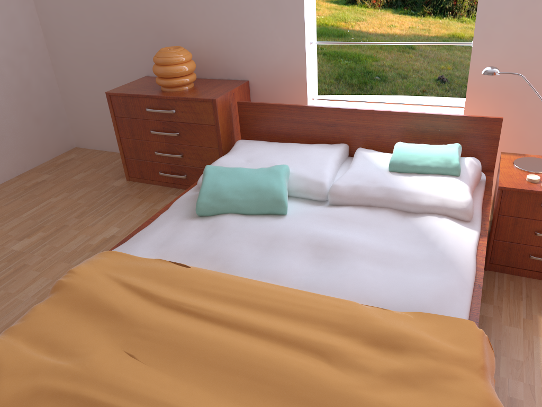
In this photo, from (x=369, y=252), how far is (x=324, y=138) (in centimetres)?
104

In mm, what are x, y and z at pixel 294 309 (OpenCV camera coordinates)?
(72, 331, 1470)

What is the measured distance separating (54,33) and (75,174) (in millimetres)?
1053

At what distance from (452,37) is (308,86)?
7.09 ft

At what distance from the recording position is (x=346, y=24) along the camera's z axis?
4.50 metres

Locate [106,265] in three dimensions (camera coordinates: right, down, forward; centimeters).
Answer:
(-62, 23, 178)

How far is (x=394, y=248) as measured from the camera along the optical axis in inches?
70.6

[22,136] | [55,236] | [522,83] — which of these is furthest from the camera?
[22,136]

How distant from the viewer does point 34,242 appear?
2.61 m

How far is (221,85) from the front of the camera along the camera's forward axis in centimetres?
290

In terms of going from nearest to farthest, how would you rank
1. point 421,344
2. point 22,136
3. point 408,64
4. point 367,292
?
point 421,344, point 367,292, point 22,136, point 408,64

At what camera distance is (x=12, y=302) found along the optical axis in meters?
2.16

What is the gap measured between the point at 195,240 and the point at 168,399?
80cm

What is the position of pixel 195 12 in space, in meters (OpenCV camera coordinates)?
(-0.47, -1.18, 2.90)

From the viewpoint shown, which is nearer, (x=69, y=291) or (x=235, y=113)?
(x=69, y=291)

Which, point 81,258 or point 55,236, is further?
point 55,236

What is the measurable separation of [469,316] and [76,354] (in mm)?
1208

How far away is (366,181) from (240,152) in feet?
2.44

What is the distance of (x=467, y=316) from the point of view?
1453 mm

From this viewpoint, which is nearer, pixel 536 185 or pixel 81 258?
pixel 536 185

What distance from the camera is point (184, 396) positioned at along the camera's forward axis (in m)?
1.23

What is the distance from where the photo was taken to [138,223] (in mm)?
2720

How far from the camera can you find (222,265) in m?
1.78
